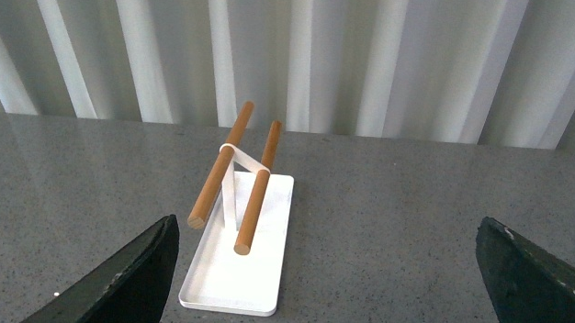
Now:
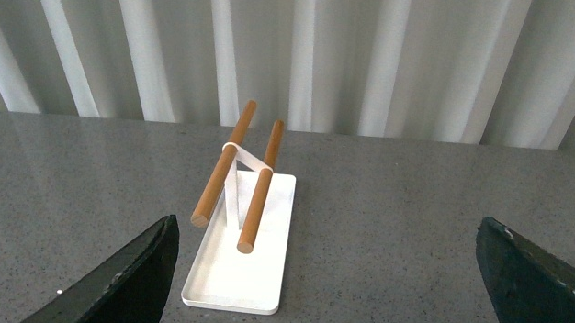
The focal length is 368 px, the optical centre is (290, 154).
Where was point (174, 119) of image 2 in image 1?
[171, 120]
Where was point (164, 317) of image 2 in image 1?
[162, 318]
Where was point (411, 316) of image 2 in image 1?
[409, 316]
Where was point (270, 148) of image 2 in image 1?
[267, 149]
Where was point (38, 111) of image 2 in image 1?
[35, 113]
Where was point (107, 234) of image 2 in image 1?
[105, 236]
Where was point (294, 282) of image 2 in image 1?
[292, 283]
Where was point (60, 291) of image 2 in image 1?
[57, 293]
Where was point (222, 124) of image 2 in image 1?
[220, 125]
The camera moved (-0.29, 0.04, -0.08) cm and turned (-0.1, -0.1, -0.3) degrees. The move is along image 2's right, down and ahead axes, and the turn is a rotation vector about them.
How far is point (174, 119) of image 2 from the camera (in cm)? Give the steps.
Match in image 1: (171, 120)
Lens distortion: small
Corrected for the turn = (171, 120) rotated by (0.1, 0.1, 0.3) degrees = (172, 119)
Parallax in x = 172 - 174 = -2 px, too small to triangulate
Depth ≈ 73.5 cm
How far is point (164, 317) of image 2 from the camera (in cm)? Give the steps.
Match in image 1: (162, 318)
Lens distortion: small
Corrected for the turn = (162, 318) rotated by (0.1, 0.1, 0.3) degrees = (162, 316)
Parallax in x = 162 - 164 = -2 px, too small to triangulate
Depth ≈ 37.8 cm
